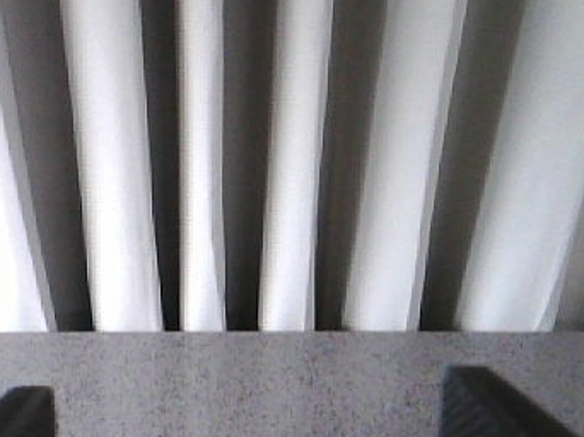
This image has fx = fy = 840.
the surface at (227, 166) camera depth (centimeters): 68
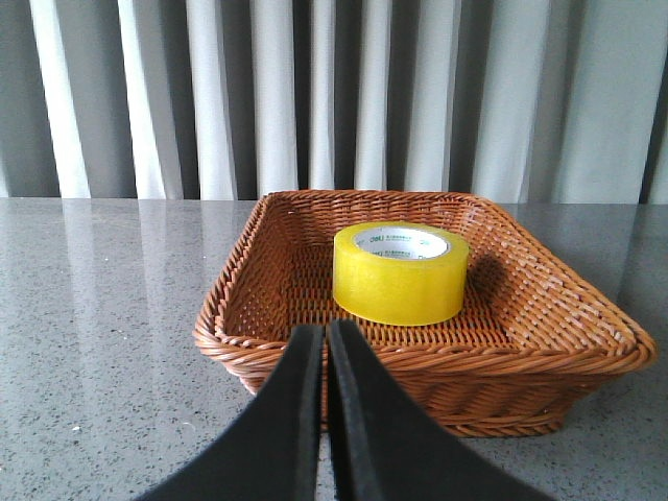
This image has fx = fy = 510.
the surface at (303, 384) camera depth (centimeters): 8
